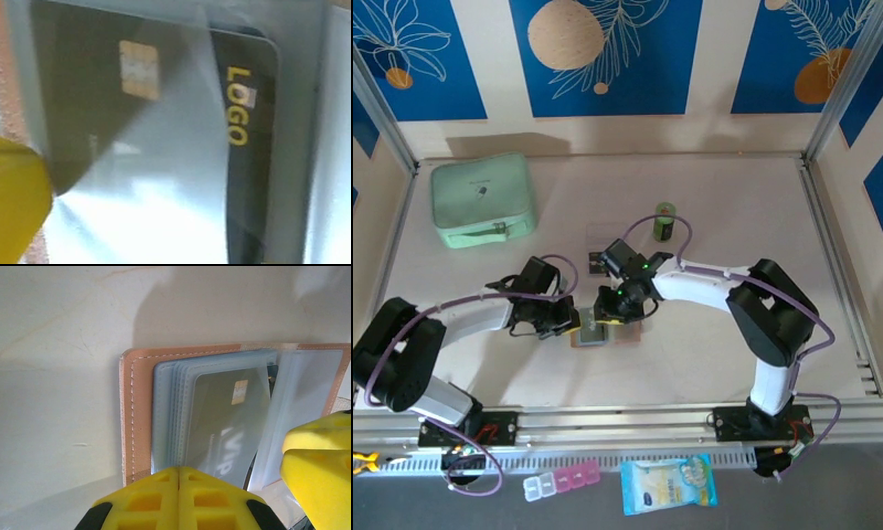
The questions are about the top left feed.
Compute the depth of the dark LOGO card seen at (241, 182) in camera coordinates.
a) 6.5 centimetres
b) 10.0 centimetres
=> b) 10.0 centimetres
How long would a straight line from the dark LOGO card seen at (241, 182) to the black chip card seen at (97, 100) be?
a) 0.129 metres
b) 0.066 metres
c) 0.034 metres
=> c) 0.034 metres
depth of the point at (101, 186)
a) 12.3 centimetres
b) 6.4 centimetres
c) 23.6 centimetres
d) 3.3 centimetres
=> a) 12.3 centimetres
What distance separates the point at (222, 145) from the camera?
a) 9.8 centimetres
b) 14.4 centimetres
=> a) 9.8 centimetres
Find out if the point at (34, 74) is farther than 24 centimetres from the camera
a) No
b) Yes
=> a) No
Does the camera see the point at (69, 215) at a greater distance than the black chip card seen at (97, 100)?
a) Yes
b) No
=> a) Yes
